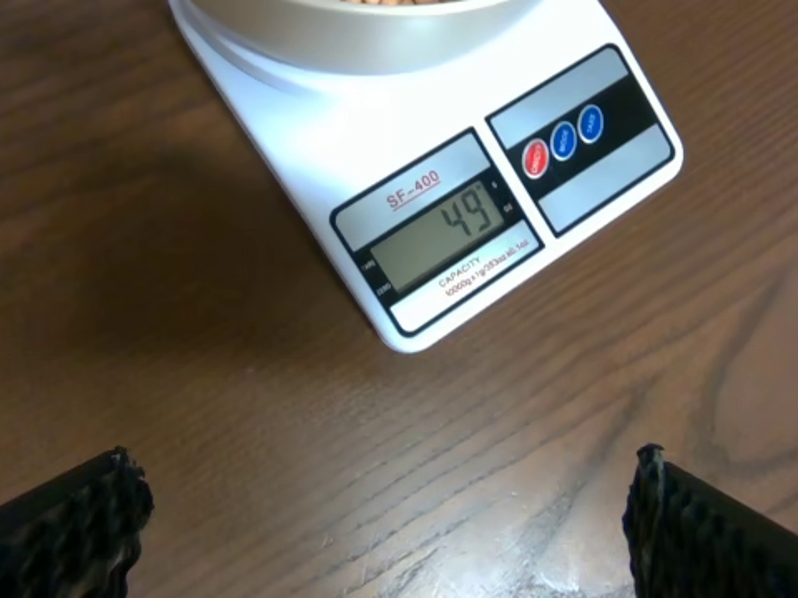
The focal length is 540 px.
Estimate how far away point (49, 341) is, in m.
0.20
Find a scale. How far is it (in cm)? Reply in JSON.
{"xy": [459, 165], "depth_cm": 20.8}
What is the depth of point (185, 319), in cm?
20.4
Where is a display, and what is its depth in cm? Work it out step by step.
Position in the image: (463, 218)
Edges: (383, 270), (493, 201)
Span in pixels = sqrt((493 - 383)^2 + (270 - 201)^2) = 130 px
Actual span ≈ 5.1 cm
Depth = focal length * actual span / span in pixels = 540 * 5.1 / 130 = 21.2 cm
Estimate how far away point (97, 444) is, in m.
0.19
